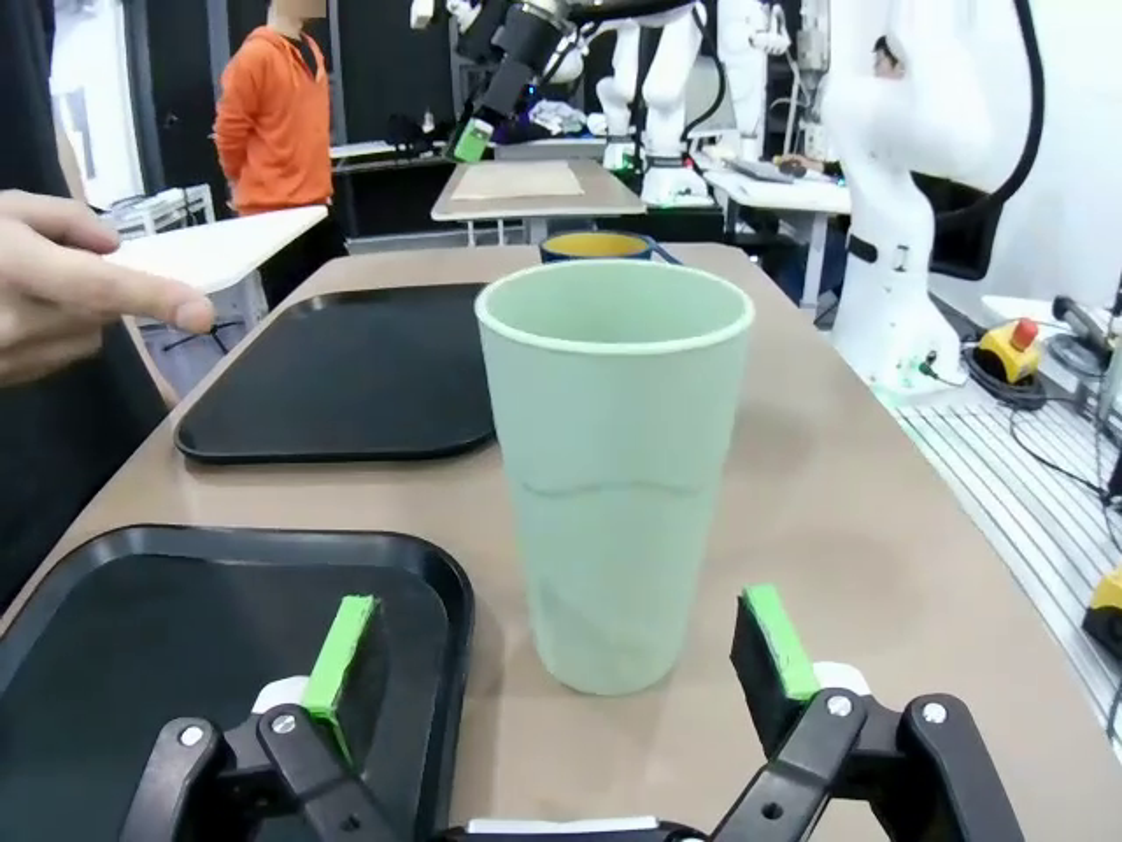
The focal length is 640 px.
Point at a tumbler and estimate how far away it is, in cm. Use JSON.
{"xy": [614, 467], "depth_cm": 18.1}
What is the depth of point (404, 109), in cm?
388.0
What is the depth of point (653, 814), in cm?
20.0
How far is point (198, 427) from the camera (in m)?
0.445
